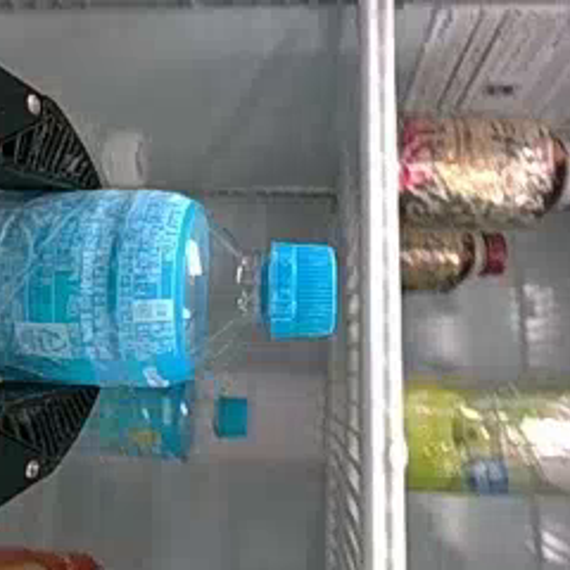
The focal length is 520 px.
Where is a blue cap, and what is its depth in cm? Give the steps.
Pixel: (300, 283)
Edges: (301, 245), (301, 336)
Apparent size = 336 - 245 = 91 px
Real size ≈ 3.1 cm
Depth = focal length · real size / apparent size = 520 · 3.1 / 91 = 17.7 cm
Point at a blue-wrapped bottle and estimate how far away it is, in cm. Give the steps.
Pixel: (89, 288)
Edges: (89, 193), (89, 381)
Apparent size = 381 - 193 = 188 px
Real size ≈ 5.9 cm
Depth = focal length · real size / apparent size = 520 · 5.9 / 188 = 16.3 cm
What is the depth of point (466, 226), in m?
0.284
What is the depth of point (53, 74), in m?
0.356
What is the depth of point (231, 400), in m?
0.381
